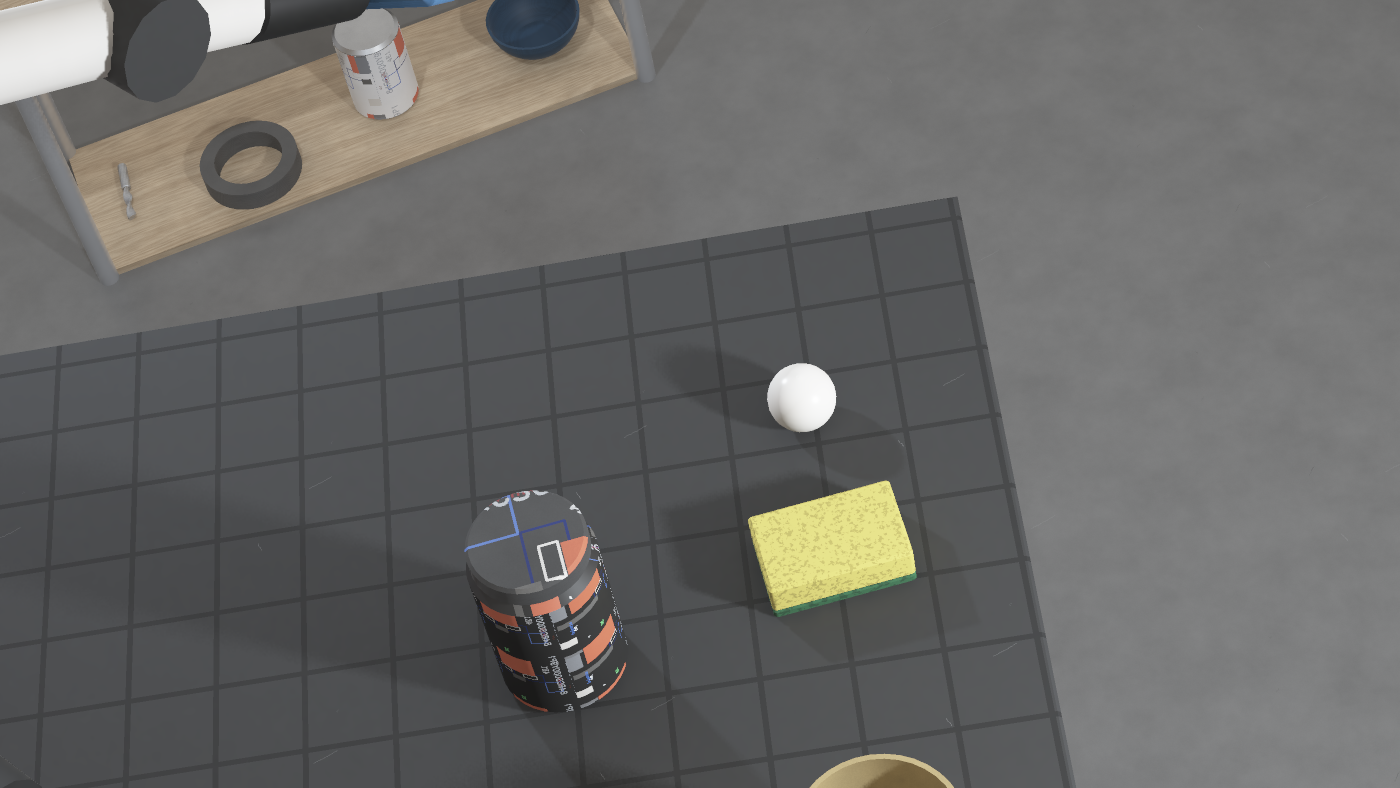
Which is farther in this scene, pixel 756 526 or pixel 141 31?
pixel 756 526

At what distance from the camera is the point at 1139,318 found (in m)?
2.951

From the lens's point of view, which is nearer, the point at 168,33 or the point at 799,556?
the point at 168,33

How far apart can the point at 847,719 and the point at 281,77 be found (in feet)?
5.972

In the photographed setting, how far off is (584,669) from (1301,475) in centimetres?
131.1

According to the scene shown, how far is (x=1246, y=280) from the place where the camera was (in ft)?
9.714

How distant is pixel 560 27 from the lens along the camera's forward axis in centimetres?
329.7

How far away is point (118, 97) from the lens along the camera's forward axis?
10.985 feet

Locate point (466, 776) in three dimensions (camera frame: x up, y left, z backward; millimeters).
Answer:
(-218, 133, -1683)

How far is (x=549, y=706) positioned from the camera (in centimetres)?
168.9

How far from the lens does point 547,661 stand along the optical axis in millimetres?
1650

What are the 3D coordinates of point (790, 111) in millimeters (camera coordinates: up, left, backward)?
(306, -98, -3189)

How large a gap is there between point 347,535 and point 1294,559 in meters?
1.228

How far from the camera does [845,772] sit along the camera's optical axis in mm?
1552

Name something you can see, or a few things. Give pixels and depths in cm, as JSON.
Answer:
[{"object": "jar", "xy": [545, 601], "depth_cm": 161.3}, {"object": "ball", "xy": [801, 397], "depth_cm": 176.7}]

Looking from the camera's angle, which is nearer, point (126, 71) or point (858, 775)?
point (126, 71)

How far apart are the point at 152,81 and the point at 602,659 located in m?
0.483

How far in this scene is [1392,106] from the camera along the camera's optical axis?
307.2 centimetres
